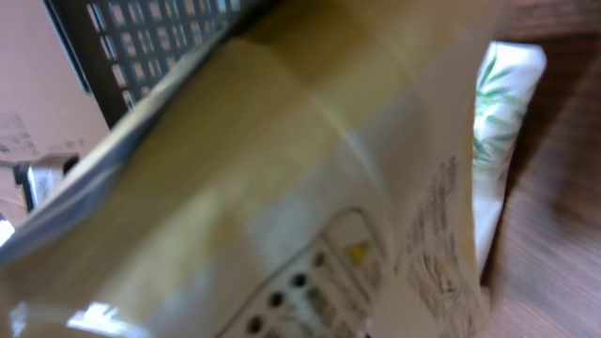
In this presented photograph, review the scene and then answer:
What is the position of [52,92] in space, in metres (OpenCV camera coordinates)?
(-0.501, -0.153, 0.614)

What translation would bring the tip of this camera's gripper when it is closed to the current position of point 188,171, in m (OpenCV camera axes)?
(-0.020, -0.034, -0.039)

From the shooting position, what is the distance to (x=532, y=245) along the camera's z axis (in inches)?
6.97

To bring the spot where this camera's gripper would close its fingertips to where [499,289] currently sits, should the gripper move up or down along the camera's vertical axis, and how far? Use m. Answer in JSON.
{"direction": "down", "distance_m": 0.050}

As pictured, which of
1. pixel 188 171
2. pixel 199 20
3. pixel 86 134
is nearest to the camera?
pixel 188 171

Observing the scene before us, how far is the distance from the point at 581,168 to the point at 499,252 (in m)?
0.080

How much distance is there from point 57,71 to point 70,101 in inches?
2.42

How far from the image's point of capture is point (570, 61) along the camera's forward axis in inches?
5.32

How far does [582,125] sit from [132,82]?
469 mm

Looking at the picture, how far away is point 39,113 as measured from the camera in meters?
0.619

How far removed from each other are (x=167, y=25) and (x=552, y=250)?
1.537 ft

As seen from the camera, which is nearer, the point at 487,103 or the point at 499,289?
the point at 487,103

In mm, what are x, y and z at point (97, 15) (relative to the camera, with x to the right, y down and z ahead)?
(-249, -189, 374)

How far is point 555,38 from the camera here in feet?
0.452

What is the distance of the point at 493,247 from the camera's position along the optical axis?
20.3 cm

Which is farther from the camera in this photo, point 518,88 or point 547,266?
point 547,266

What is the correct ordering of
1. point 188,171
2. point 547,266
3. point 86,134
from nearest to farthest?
point 188,171 → point 547,266 → point 86,134

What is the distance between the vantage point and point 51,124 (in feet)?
2.082

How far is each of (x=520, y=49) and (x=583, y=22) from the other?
2.6 cm

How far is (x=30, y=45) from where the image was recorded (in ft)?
1.879

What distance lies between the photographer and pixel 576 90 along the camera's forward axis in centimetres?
13.6

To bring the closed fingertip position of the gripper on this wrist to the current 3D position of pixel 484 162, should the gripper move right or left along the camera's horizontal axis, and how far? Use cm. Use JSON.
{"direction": "right", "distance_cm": 9.5}

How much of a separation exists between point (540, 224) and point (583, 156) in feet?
0.155

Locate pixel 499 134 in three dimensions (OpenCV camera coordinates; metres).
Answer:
(0.094, -0.015, 0.141)

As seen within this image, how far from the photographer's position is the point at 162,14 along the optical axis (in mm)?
407

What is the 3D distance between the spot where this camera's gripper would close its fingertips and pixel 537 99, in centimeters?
15.1

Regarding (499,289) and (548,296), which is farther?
(499,289)
